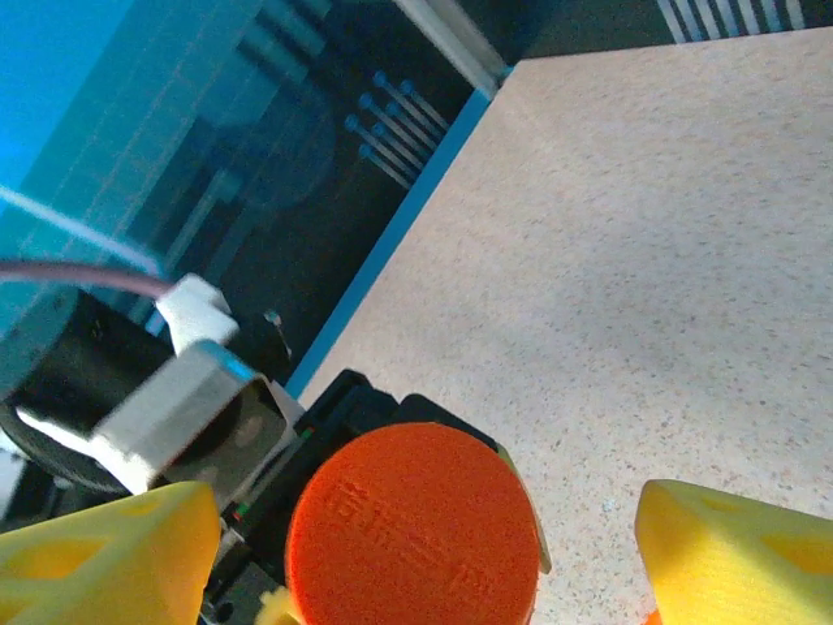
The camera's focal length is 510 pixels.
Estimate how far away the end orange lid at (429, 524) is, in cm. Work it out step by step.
Physical span ≈ 4.5 cm
Opposite edges: (292, 524), (534, 524)
Apparent span = 534 - 292 = 242 px
Depth = focal length * physical span / apparent span = 510 * 4.5 / 242 = 9.5 cm
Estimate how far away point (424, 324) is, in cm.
60.9
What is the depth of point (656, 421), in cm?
36.9
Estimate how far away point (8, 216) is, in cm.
56.3
